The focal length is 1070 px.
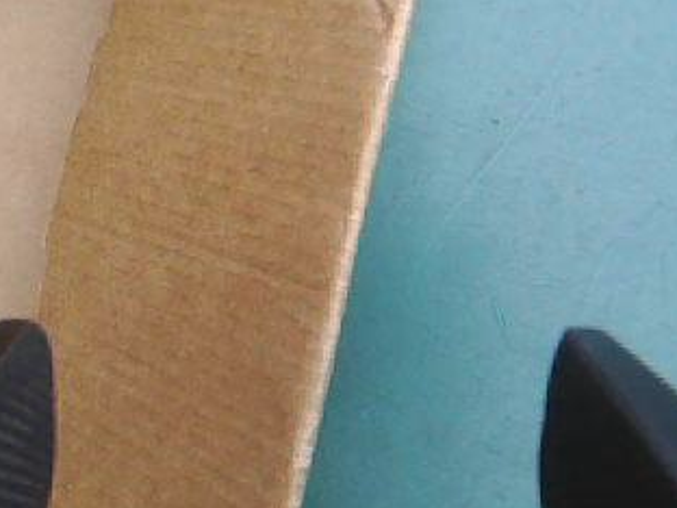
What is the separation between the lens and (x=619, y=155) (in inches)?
12.20

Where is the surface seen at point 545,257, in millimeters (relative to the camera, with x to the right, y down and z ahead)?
(59, 1, 311)

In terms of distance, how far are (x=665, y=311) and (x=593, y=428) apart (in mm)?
215

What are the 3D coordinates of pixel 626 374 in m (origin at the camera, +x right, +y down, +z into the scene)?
(0.028, 0.012, 0.110)

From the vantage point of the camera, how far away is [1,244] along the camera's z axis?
1.015ft

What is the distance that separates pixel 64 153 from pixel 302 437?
0.142 metres

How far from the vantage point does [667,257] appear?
12.25 inches

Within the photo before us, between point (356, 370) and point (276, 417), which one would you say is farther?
point (356, 370)

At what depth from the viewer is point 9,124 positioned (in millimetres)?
308

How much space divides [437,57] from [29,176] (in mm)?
124

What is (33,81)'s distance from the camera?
0.307 meters

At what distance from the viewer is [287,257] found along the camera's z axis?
0.700 feet

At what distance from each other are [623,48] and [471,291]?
82mm

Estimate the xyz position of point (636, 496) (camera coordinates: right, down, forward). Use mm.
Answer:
(26, 21, 99)

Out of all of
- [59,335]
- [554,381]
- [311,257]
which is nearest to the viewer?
[554,381]

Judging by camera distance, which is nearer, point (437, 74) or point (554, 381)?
point (554, 381)

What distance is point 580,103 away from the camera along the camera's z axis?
309mm

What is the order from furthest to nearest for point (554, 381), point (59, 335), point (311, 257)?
1. point (59, 335)
2. point (311, 257)
3. point (554, 381)

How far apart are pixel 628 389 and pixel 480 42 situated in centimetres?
21.6

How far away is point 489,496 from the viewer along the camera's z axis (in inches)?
12.38

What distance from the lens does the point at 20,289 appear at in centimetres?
31.0

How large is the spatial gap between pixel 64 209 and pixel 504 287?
0.415 feet
